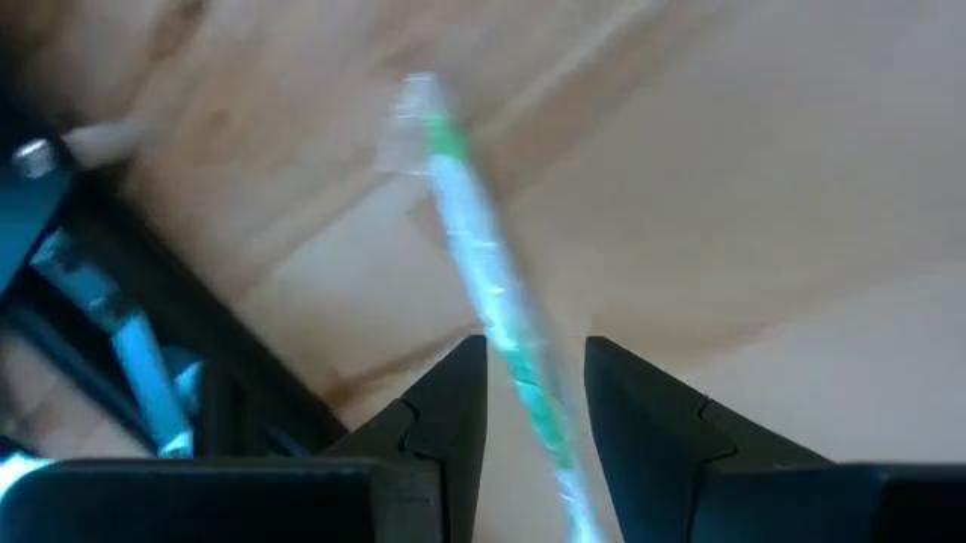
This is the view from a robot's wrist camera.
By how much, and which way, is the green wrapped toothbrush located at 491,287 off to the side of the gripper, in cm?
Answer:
Left: 0.9 centimeters
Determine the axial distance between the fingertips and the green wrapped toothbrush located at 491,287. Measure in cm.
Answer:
Roughly 4.7 centimeters
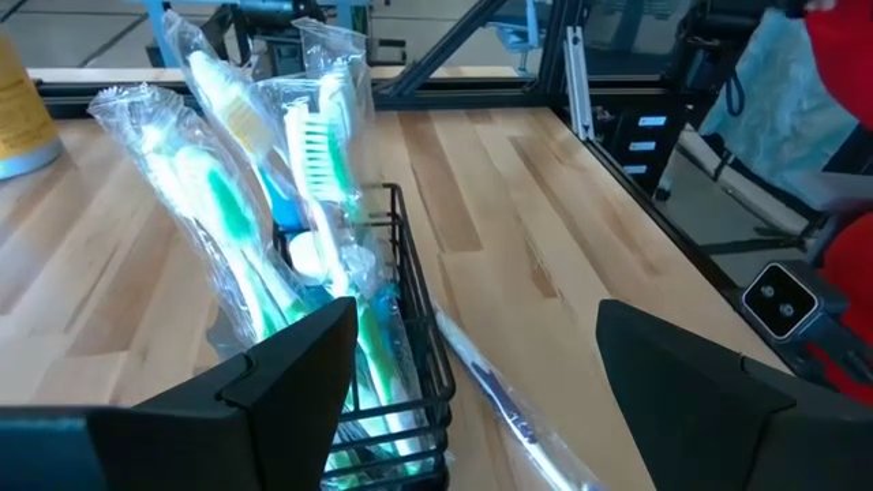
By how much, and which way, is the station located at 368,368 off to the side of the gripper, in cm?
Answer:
Left: 4.1 centimeters
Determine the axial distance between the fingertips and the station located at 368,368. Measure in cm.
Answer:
Roughly 6.5 centimeters
